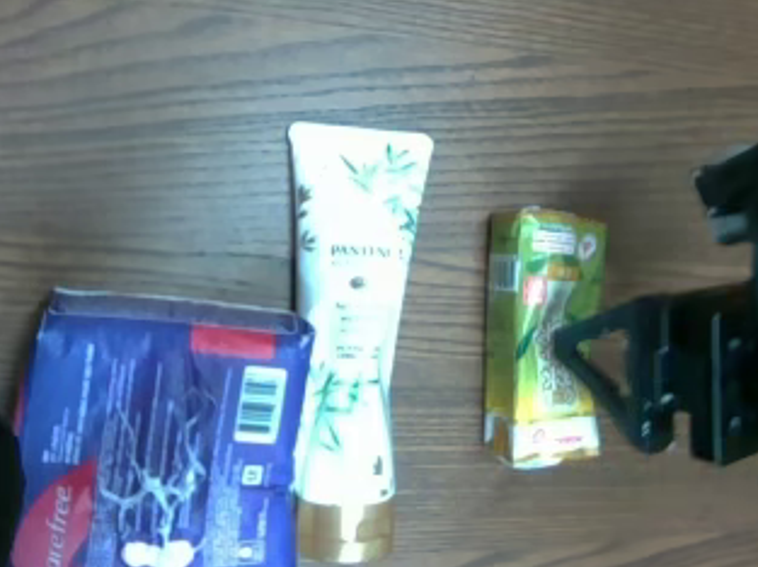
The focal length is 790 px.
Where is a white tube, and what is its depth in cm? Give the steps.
Location: (359, 165)
Opposite edges: (360, 129), (360, 560)
Size in the image = 560 − 129 = 431 px
Real size ≈ 21.3 cm
Distance = focal length × real size / size in the image = 790 × 21.3 / 431 = 39.0 cm
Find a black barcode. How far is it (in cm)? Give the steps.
Location: (257, 420)
Opposite edges: (254, 442), (266, 366)
Size in the image = √((266 − 254)² + (442 − 366)²) = 77 px
Real size ≈ 3.4 cm
Distance = focal length × real size / size in the image = 790 × 3.4 / 77 = 34.9 cm
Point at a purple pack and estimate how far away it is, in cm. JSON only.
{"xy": [161, 396], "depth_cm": 33.4}
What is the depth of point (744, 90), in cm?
51.1
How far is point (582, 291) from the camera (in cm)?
42.6
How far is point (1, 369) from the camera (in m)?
0.368
